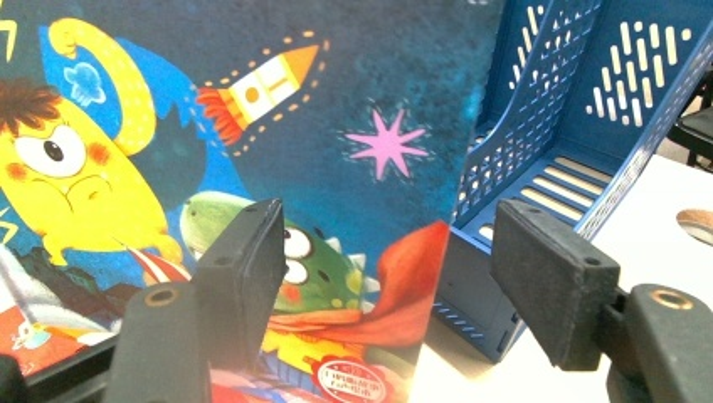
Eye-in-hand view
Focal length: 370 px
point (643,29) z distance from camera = 12 inches
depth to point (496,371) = 9 inches
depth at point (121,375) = 2 inches
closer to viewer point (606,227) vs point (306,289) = Point (306,289)
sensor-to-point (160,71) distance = 5 inches
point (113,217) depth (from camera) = 6 inches
